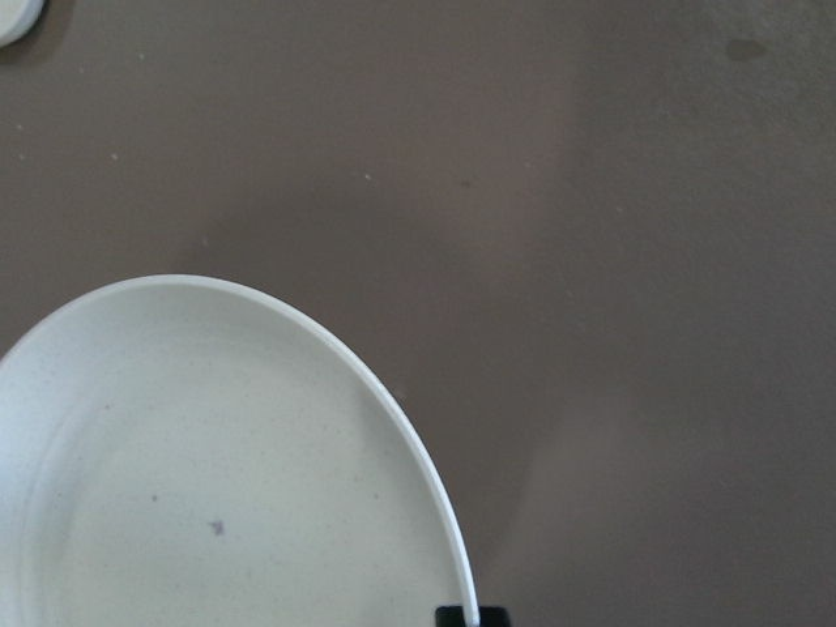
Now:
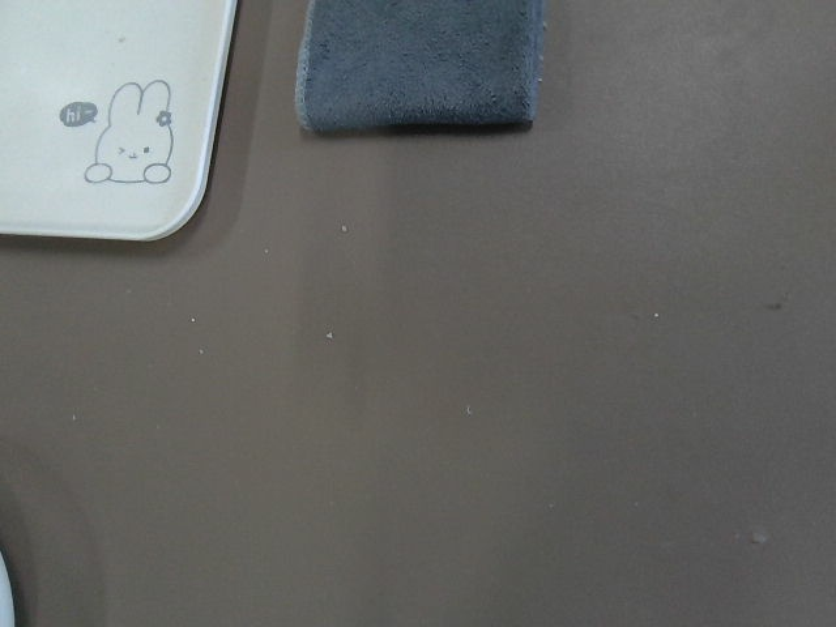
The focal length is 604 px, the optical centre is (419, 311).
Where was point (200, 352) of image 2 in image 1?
[21, 158]
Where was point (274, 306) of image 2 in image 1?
[81, 124]
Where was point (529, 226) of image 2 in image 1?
[290, 76]
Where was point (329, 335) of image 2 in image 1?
[116, 157]
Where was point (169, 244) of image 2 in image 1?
[14, 56]
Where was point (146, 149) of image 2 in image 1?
out of view
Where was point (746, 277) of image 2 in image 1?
[455, 153]
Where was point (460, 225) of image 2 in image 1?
[235, 67]
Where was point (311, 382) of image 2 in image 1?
[96, 198]
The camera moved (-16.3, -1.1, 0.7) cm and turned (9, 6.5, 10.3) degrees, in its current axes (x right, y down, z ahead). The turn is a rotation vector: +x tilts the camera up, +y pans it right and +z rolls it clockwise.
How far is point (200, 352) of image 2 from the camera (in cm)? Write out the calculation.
In image 1: (21, 158)
Lens distortion: small
Without the rotation = (21, 158) rotated by (-9, -6.5, -10.3) degrees = (-91, 331)
Parallax in x = -91 - 200 = -291 px
Pixels from centre = -91 - 419 = -510 px
Depth = (focal length · move right - pixels from centre · move ahead) / parallax = (604 · (-16.3) - (-510) · 0.7) / (-291) = (-9845.2 - (-357)) / (-291) = -9488.2 / (-291) = 32.6 cm
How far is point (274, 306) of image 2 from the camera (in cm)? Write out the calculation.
In image 1: (81, 124)
Lens distortion: small
Without the rotation = (81, 124) rotated by (-9, -6.5, -10.3) degrees = (-25, 285)
Parallax in x = -25 - 274 = -299 px
Pixels from centre = -25 - 419 = -444 px
Depth = (focal length · move right - pixels from centre · move ahead) / parallax = (604 · (-16.3) - (-444) · 0.7) / (-299) = (-9845.2 - (-310.8)) / (-299) = -9534.4 / (-299) = 31.9 cm
